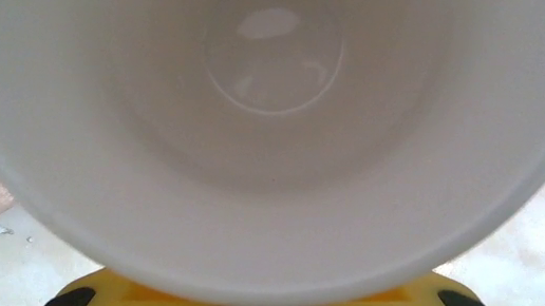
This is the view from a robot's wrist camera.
Measure how far the white mug at (269, 49) is from the gripper's fingertips.
=> About 2.5 inches.
